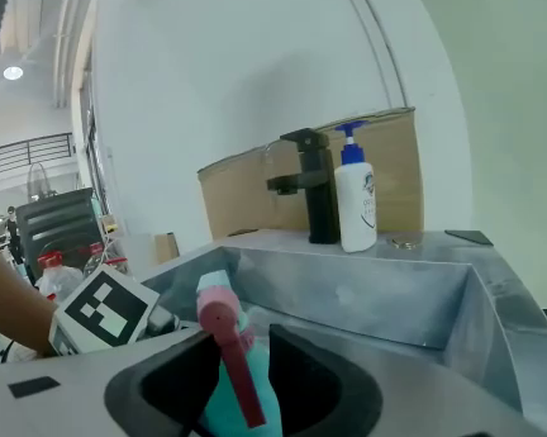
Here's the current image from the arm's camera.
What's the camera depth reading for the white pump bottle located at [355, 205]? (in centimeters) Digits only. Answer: 23.5
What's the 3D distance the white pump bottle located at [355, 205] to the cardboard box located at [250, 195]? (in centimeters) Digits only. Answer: 31.8
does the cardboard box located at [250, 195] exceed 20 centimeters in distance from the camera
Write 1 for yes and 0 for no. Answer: 1
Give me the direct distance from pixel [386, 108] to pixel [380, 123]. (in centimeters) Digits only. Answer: 4.3
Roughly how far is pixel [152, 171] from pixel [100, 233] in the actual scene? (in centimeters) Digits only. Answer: 54.9
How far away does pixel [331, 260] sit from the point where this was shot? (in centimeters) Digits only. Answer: 26.2
